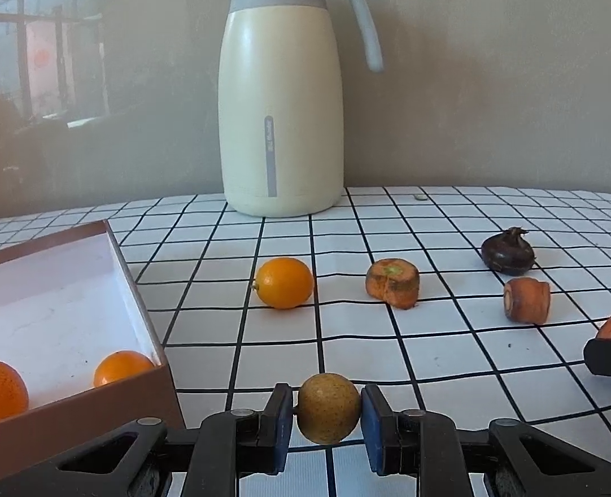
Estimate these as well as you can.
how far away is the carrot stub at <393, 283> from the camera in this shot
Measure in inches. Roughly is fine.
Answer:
Looking through the camera, the carrot stub at <393, 283> is about 10 inches away.
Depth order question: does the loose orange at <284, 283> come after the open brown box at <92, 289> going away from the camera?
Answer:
nope
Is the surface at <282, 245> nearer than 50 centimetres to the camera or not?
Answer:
yep
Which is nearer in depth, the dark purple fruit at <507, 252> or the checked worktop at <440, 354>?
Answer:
Of the dark purple fruit at <507, 252> and the checked worktop at <440, 354>, nearest the camera position is the checked worktop.
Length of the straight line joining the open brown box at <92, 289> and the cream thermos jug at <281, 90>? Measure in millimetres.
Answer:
The actual distance between the open brown box at <92, 289> and the cream thermos jug at <281, 90> is close to 247 millimetres.
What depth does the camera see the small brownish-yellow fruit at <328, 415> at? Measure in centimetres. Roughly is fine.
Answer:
The z-distance from the camera to the small brownish-yellow fruit at <328, 415> is 13 centimetres.
